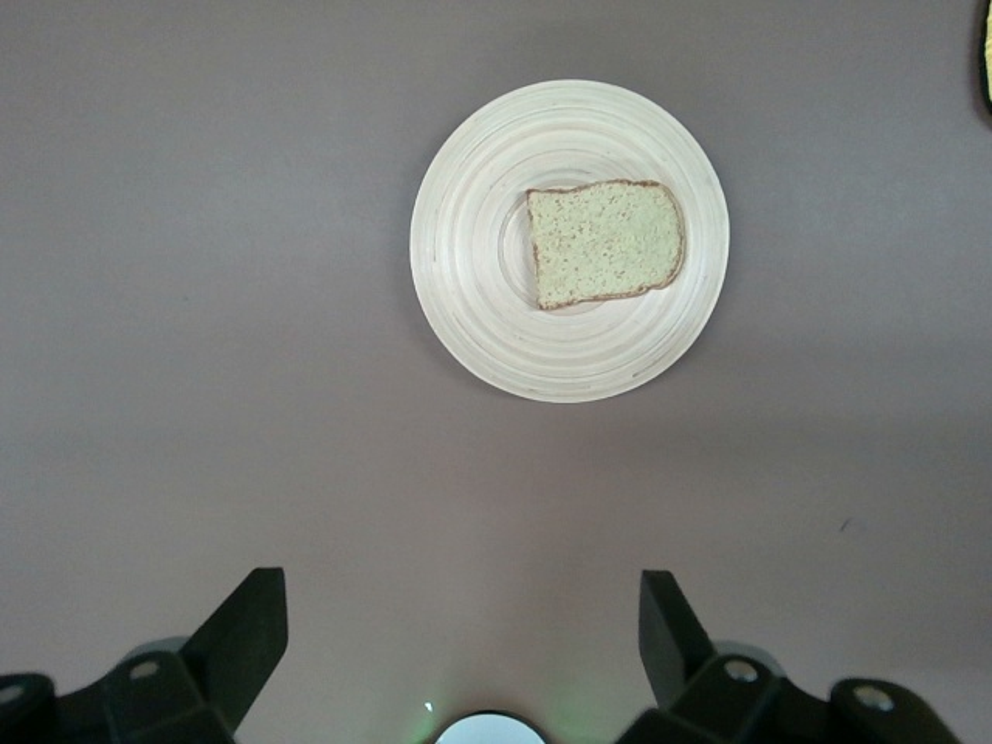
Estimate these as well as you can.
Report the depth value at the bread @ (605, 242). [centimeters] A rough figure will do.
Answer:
Approximately 58 centimeters
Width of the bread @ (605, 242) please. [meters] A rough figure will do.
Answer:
Approximately 0.14 meters
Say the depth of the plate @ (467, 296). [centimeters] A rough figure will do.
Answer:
Approximately 61 centimeters
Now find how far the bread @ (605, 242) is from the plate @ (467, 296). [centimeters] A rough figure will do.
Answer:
Approximately 15 centimeters
